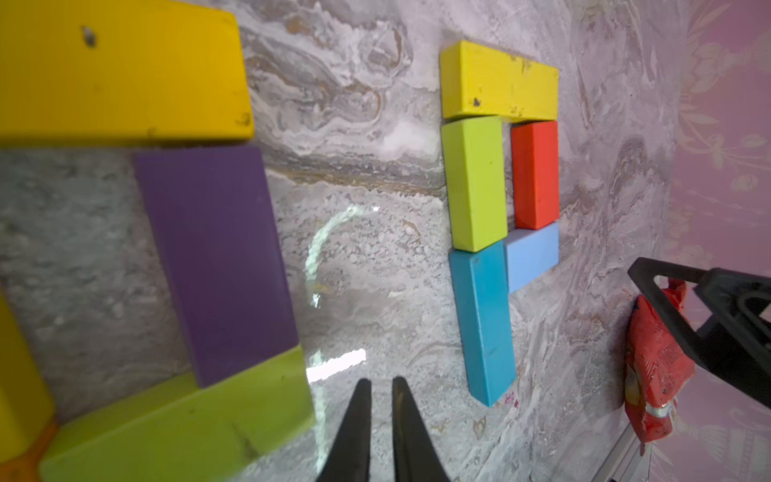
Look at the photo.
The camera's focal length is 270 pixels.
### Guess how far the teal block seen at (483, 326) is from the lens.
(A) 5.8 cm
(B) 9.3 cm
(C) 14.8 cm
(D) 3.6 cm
C

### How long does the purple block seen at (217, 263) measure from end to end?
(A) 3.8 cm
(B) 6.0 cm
B

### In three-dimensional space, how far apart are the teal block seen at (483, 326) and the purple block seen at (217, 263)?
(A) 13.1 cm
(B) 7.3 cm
A

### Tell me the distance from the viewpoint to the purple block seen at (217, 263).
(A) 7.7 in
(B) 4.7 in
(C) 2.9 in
C

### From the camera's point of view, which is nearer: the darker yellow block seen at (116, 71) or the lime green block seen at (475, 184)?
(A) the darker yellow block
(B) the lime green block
A

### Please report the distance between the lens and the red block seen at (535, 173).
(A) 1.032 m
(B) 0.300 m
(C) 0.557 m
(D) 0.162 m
D

